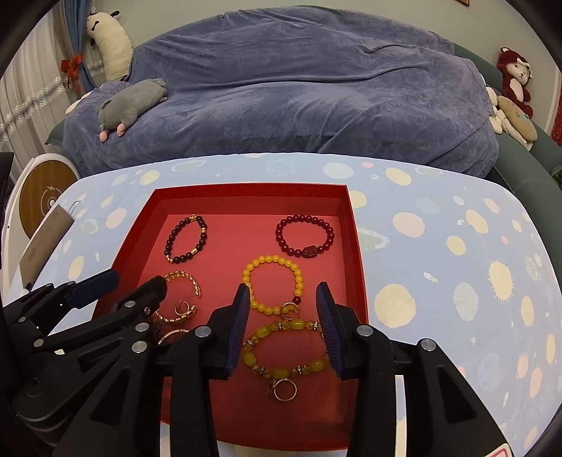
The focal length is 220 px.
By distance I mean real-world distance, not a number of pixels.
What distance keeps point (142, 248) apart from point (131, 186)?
0.212 meters

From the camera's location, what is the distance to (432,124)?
2.043 feet

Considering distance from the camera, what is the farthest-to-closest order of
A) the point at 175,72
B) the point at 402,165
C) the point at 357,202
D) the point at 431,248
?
1. the point at 175,72
2. the point at 402,165
3. the point at 357,202
4. the point at 431,248

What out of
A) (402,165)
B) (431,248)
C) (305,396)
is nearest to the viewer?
(305,396)

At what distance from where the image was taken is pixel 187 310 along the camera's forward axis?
0.637 feet

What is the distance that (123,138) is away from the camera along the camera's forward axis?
28.54 inches

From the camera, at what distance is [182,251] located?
0.244 metres

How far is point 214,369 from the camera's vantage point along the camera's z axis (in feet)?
0.204

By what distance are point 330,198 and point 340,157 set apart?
5.98 inches

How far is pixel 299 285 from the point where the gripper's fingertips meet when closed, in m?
0.078

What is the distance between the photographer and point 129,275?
0.200 meters

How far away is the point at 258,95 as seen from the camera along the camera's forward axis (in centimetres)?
72.8

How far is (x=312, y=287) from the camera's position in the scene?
8.18 inches

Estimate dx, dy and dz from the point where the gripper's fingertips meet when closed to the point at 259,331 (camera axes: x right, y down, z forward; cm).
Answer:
(-2.1, 4.7, 4.9)

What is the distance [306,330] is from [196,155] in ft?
2.602

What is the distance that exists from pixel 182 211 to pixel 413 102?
954mm

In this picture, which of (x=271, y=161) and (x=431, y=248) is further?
(x=271, y=161)

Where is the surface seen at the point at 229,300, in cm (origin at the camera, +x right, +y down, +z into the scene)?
(-5.2, 6.3, 20.4)

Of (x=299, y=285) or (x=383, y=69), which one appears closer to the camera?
(x=299, y=285)

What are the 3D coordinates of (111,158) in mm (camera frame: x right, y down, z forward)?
(-814, -375, 755)

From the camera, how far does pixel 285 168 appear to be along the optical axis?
336mm

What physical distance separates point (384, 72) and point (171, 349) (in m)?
1.240

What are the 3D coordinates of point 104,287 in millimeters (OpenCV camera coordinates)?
(-144, 41, 130)

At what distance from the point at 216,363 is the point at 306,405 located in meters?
0.129

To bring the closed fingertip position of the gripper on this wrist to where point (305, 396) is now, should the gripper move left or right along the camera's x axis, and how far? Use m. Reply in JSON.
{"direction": "right", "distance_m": 0.018}

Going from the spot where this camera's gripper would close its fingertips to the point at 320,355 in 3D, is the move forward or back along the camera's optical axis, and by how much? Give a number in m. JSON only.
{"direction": "forward", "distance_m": 0.037}

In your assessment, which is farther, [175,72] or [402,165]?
[175,72]
